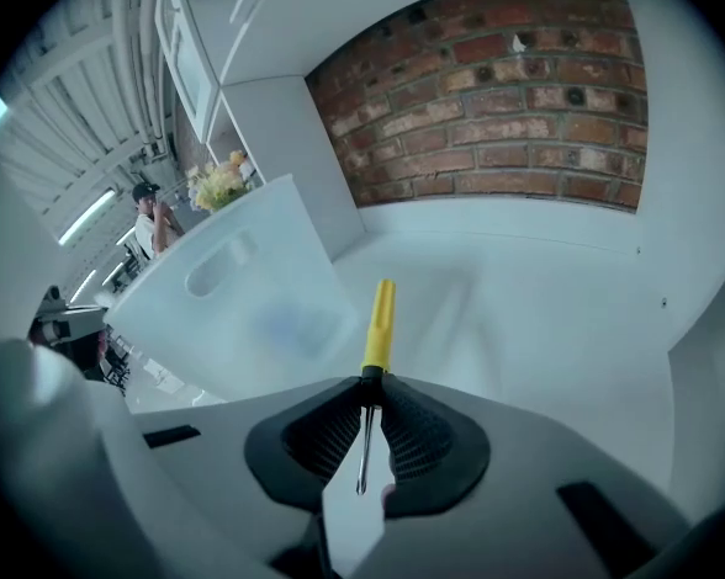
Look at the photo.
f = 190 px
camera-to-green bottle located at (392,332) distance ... No green bottle in view.
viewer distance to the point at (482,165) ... 0.330 meters.
